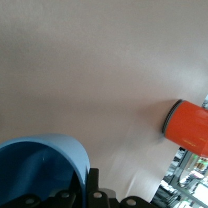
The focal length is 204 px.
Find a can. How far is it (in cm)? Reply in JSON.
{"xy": [196, 129], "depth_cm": 75.6}
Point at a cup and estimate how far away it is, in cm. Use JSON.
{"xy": [34, 166], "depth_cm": 20.6}
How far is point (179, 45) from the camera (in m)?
0.615
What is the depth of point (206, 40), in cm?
77.6
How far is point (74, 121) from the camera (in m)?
0.405
